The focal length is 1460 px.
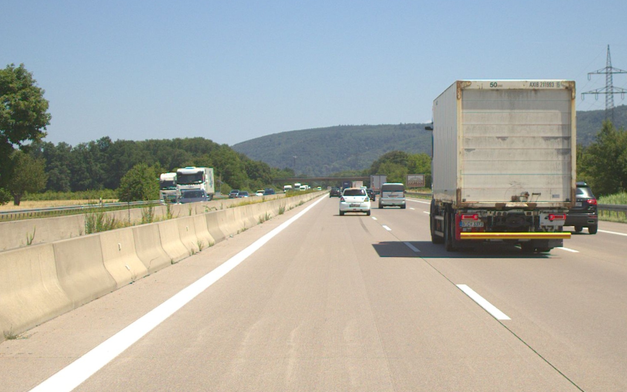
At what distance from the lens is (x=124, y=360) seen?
12.9m

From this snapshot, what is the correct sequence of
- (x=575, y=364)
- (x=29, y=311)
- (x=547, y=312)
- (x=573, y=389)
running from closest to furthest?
(x=573, y=389), (x=575, y=364), (x=29, y=311), (x=547, y=312)

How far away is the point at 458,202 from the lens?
116 feet

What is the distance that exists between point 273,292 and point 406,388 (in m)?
9.96

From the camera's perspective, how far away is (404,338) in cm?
1475

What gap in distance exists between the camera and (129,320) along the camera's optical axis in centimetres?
1665

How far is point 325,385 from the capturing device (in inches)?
439

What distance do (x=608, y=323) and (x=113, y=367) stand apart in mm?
6346

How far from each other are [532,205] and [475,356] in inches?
670

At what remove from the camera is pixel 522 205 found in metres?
30.0

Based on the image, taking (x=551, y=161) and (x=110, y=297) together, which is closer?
(x=110, y=297)

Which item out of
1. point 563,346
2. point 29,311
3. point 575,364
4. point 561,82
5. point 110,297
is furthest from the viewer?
point 561,82

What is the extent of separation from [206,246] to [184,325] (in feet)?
56.1

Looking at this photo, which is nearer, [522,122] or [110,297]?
[110,297]

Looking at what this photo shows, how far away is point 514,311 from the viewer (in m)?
17.9

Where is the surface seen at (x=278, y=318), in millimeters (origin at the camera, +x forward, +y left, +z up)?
(16949, 405, -1410)

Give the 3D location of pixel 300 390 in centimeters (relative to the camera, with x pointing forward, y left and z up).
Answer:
(1107, 10, -147)

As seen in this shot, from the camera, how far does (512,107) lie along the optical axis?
30003mm

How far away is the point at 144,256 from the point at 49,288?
7546 millimetres

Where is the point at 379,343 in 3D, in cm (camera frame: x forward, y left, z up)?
(1429, -65, -143)

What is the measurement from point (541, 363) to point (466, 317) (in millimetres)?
4373

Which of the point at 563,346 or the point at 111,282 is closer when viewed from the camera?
the point at 563,346

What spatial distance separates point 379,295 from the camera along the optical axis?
20239 mm
